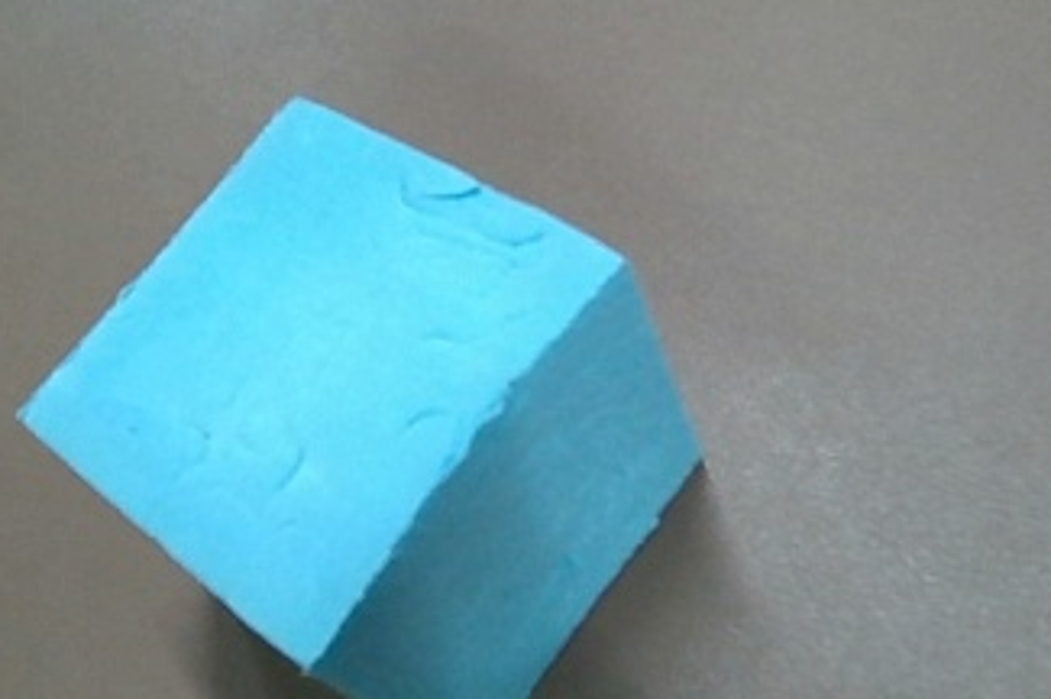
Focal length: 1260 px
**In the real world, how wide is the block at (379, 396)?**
8.2 centimeters

